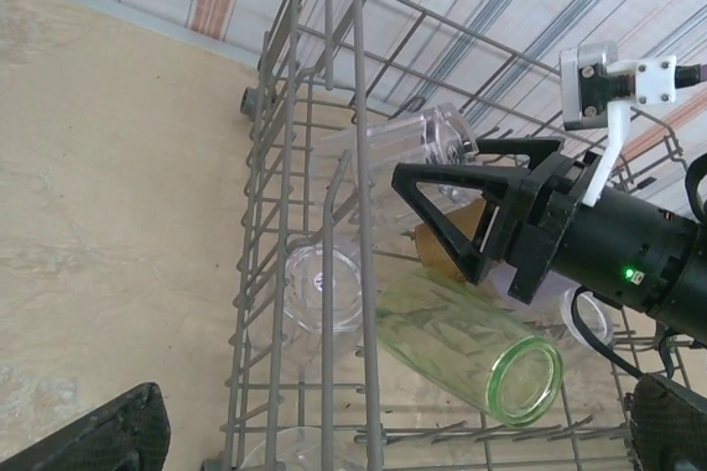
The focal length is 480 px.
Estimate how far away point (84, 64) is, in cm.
42.4
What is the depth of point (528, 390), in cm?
31.3
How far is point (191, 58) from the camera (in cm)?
48.6
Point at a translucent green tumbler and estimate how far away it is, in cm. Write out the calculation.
Pixel: (458, 340)
Endpoints: (441, 387), (492, 307)
Span in the image = √((492 − 441)² + (387 − 307)²) = 95 px
True span ≈ 6.9 cm
Distance from the camera = focal length × true span / span in the image = 480 × 6.9 / 95 = 34.9 cm
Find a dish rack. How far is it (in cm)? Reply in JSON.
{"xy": [450, 470], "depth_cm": 42.4}
